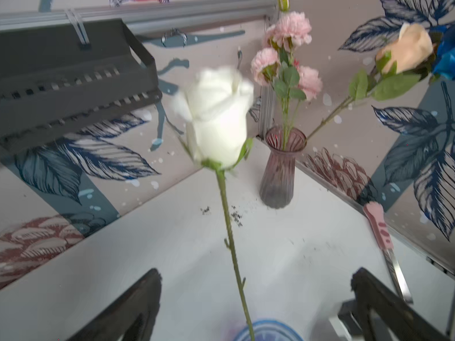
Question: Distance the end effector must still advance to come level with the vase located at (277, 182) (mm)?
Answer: That'd be 387 millimetres.

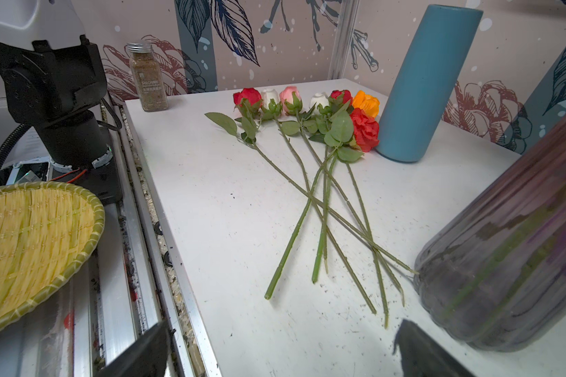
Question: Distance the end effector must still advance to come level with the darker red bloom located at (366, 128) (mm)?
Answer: That'd be 363 millimetres.

